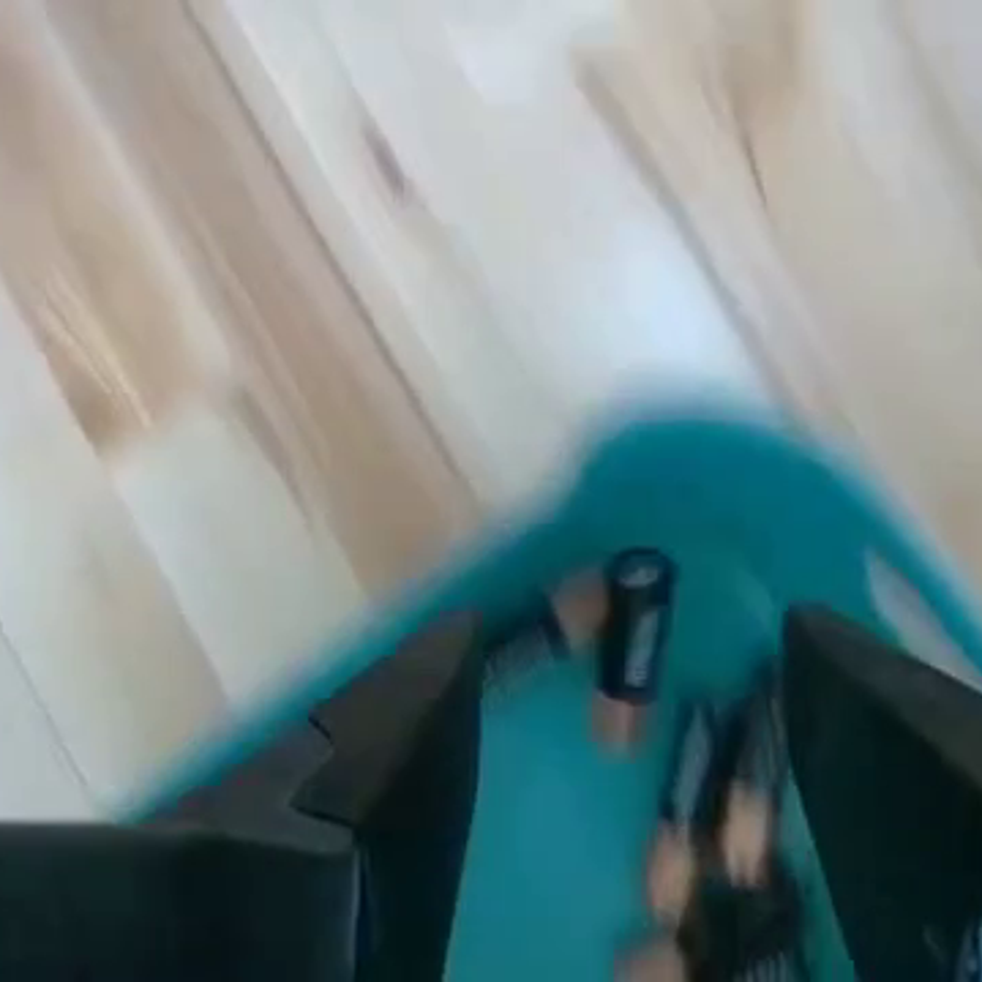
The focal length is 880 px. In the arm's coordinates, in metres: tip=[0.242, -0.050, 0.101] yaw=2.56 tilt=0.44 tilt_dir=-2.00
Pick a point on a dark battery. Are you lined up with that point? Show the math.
Dark battery: at (628, 626)
Spot straight below the gripper: (615, 609)
Offset right in the picture ≈ 0.003 m
Offset up in the picture ≈ -0.003 m
Picture right, in the arm's axes = (cos(yaw), sin(yaw)) = (cos(2.56), sin(2.56)) = (-0.836, 0.549)
Picture up, in the arm's axes = (-sin(yaw), cos(yaw)) = (-0.549, -0.836)
Move = offset right × picture right + offset up × picture up = 0.003 × (-0.836, 0.549) + (-0.003) × (-0.549, -0.836) = (-0.001, 0.004) m
Target = tip + move = (0.242, -0.050) + (-0.001, 0.004) = (0.241, -0.046) m
Length of the move = √((-0.001)² + 0.004²) = 0.004 m
Lined up (within 0.02 m)? 0.004 < 0.02, so yes
